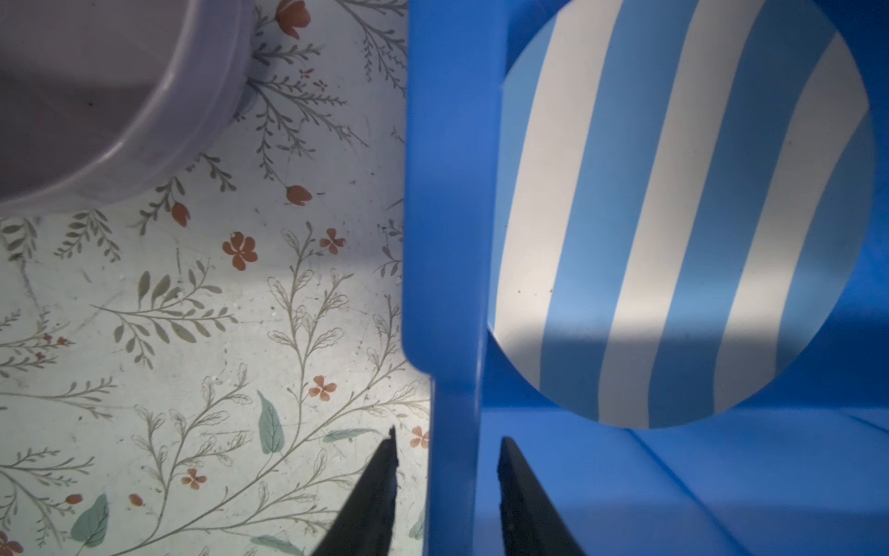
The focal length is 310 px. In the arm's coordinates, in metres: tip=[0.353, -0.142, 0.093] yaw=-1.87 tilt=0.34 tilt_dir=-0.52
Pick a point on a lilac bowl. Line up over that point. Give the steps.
Lilac bowl: pixel (96, 96)
Spot straight below the gripper: (442, 459)
Gap right in the image ≈ -0.147 m
Gap up in the image ≈ 0.119 m
Image right, in the arm's axes = (cos(yaw), sin(yaw)) = (cos(-1.87), sin(-1.87)) = (-0.295, -0.956)
Image up, in the arm's axes = (-sin(yaw), cos(yaw)) = (0.956, -0.295)
Move = gap right * image right + gap up * image up = -0.147 * (-0.295, -0.956) + 0.119 * (0.956, -0.295) = (0.157, 0.105) m
Goal = tip + move = (0.353, -0.142) + (0.157, 0.105) = (0.510, -0.037) m
Distance to move = sqrt(0.157^2 + 0.105^2) = 0.189 m
Lined up before moving (within 0.02 m)? 0.189 >= 0.02, so no
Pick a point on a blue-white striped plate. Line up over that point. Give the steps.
Blue-white striped plate: pixel (673, 217)
Spot straight below the gripper: (442, 459)
Gap right in the image ≈ 0.118 m
Gap up in the image ≈ 0.070 m
Image right, in the arm's axes = (cos(yaw), sin(yaw)) = (cos(-1.87), sin(-1.87)) = (-0.295, -0.956)
Image up, in the arm's axes = (-sin(yaw), cos(yaw)) = (0.956, -0.295)
Move = gap right * image right + gap up * image up = 0.118 * (-0.295, -0.956) + 0.070 * (0.956, -0.295) = (0.032, -0.133) m
Goal = tip + move = (0.353, -0.142) + (0.032, -0.133) = (0.385, -0.275) m
Distance to move = sqrt(0.032^2 + (-0.133)^2) = 0.137 m
Lined up before moving (within 0.02 m)? 0.137 >= 0.02, so no
